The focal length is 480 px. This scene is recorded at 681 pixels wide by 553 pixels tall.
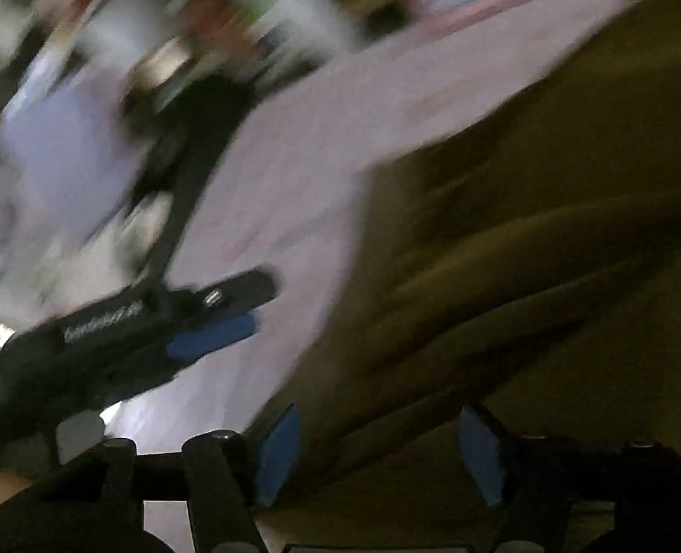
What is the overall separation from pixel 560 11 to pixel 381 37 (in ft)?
0.783

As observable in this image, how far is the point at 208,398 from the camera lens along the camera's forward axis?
1.386 feet

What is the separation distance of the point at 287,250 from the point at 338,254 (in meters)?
0.073

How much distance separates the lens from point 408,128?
39.9 centimetres

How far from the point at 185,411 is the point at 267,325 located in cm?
13.0

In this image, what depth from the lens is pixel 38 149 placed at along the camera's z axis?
1.902ft

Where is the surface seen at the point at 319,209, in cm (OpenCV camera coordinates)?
(-1.9, -6.1, 43.6)

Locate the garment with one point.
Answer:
(619, 228)

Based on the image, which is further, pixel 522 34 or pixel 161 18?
pixel 161 18

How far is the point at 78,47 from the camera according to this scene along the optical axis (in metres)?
0.720

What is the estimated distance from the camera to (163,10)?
79.3 cm

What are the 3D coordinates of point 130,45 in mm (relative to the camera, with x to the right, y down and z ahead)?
(-395, -431, 770)

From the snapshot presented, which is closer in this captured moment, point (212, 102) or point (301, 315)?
point (301, 315)

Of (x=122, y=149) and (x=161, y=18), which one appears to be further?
(x=161, y=18)

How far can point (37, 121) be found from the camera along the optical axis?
581mm

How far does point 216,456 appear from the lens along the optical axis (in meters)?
0.085

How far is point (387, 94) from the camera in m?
0.455

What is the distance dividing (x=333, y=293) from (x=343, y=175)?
0.127 metres
